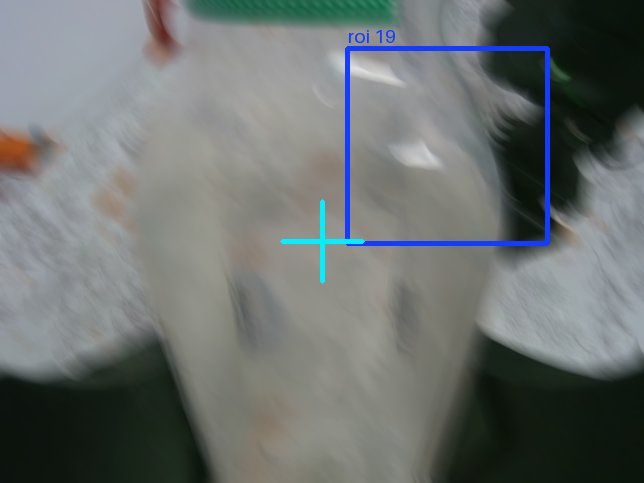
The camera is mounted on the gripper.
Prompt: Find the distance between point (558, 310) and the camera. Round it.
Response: 15 in

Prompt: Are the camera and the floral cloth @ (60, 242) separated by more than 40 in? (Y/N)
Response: N

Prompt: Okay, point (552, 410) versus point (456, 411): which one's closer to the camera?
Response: point (552, 410)

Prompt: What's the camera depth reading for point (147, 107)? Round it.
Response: 22 in

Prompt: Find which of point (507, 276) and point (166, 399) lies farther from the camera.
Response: point (507, 276)

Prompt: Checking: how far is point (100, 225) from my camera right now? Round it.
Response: 19 in

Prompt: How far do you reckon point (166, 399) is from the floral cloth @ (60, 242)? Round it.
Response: 19 in

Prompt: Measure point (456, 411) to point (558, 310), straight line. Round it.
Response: 15 in

